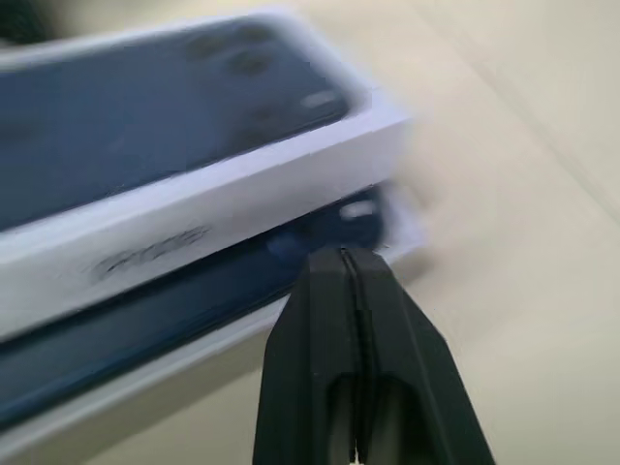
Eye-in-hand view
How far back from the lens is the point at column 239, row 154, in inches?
4.4
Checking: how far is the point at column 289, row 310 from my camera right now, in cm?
7.1
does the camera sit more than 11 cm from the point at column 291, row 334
No
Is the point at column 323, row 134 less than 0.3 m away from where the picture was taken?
Yes
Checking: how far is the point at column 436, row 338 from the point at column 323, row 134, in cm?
7.6
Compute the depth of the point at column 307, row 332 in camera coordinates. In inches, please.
2.5
